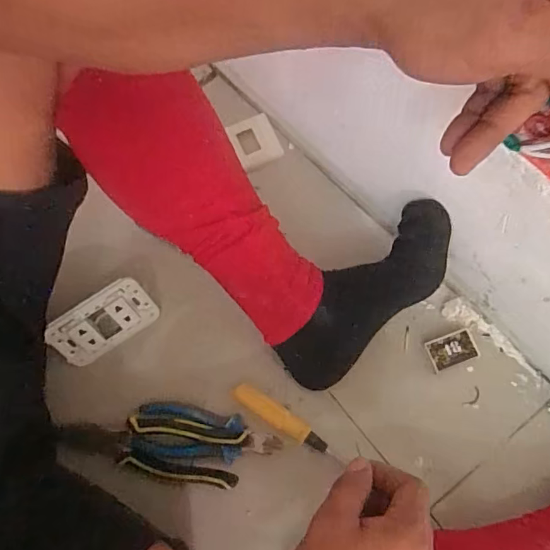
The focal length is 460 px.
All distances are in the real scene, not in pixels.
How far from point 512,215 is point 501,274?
0.08 metres

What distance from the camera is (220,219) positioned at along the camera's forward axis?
0.42 meters

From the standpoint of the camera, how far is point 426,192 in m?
0.46

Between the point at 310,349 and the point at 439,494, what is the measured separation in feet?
0.68

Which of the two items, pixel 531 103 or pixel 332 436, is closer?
pixel 531 103

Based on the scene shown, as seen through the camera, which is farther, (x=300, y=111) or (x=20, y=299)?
(x=300, y=111)

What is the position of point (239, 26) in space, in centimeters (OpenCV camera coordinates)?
(-1.7, -12.4, 25.0)

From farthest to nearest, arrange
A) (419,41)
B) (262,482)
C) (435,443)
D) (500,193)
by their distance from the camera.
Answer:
(262,482), (435,443), (500,193), (419,41)

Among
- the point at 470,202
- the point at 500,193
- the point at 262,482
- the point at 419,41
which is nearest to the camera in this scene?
the point at 419,41

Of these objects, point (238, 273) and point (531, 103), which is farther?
point (238, 273)

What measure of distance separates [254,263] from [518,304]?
0.870ft

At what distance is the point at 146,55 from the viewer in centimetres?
27.8

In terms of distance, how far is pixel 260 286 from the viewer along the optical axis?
438 millimetres

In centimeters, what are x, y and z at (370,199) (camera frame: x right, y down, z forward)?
(11.8, -9.1, 56.6)

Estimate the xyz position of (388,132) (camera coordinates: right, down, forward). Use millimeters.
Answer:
(106, -130, 431)

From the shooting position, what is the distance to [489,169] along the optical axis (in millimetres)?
361

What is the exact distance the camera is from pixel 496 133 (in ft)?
0.79

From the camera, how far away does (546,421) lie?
469mm

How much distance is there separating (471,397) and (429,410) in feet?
0.16

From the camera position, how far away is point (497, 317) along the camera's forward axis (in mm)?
492

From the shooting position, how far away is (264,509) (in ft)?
1.64

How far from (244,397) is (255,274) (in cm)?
14.8
